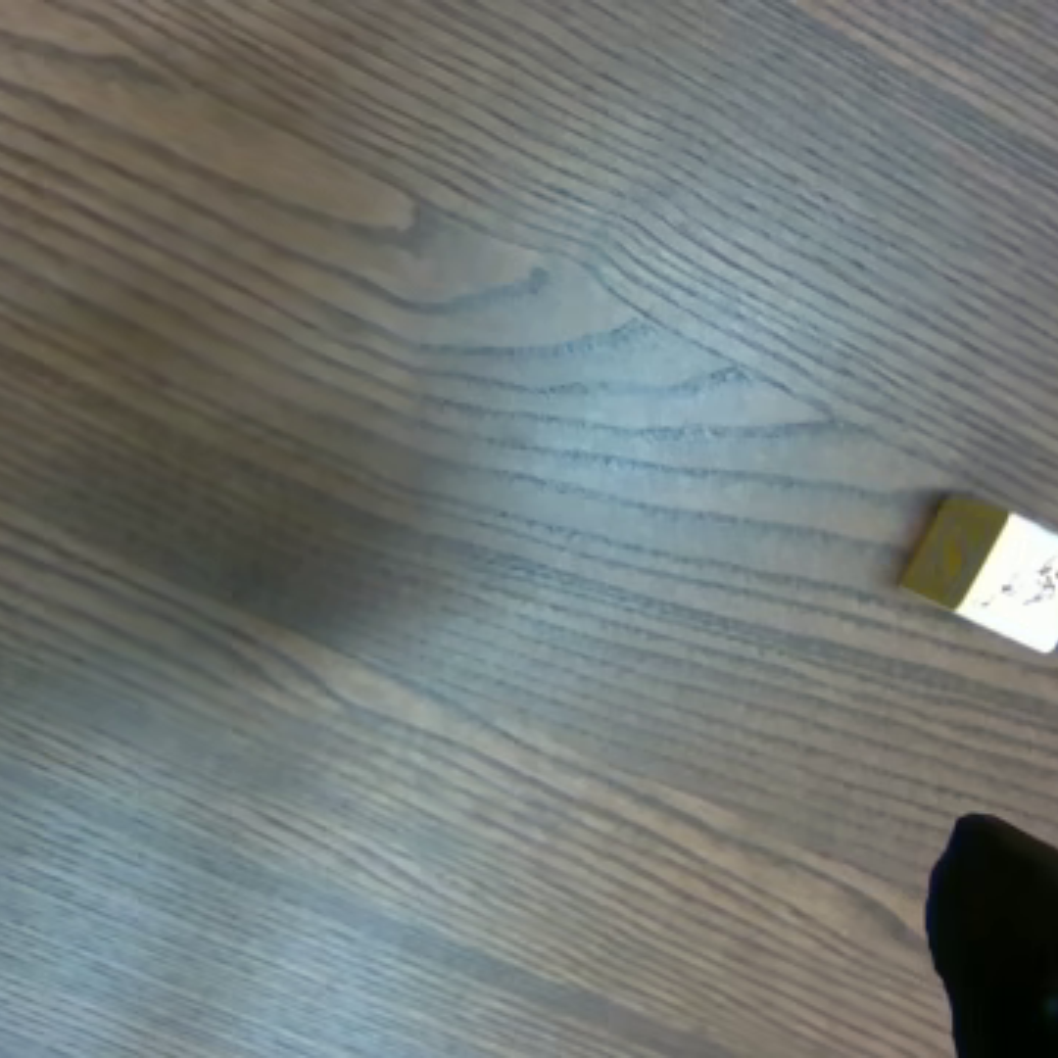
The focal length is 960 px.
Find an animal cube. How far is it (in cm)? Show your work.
Pixel: (997, 568)
Edges: (977, 623), (1028, 520)
Size in pixels = √((1028 − 977)² + (623 − 520)²) = 115 px
Physical size ≈ 3.0 cm
Depth = focal length × physical size / size in pixels = 960 × 3.0 / 115 = 25.0 cm
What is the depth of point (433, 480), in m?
0.268
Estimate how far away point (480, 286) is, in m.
0.260
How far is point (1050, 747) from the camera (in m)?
0.295
